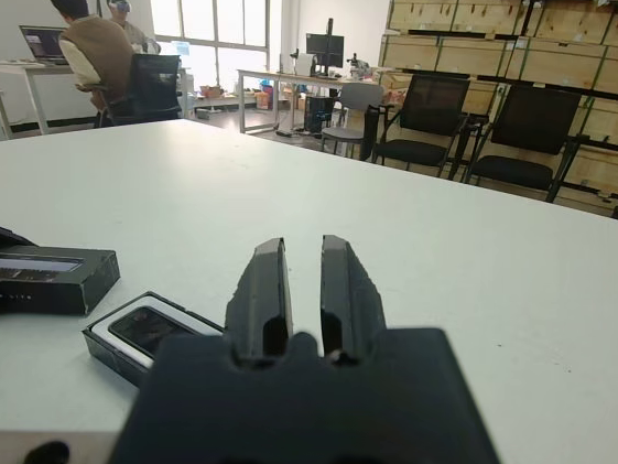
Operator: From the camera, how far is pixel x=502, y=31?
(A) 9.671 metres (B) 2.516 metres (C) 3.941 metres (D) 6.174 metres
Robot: B
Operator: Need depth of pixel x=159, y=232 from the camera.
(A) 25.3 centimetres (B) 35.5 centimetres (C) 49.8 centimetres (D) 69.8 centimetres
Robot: B
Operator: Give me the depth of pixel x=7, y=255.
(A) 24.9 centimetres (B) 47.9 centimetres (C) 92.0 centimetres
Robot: A
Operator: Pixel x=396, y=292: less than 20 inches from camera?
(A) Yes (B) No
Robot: A
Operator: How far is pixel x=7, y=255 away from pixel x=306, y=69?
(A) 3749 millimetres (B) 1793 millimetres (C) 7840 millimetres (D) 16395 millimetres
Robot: A
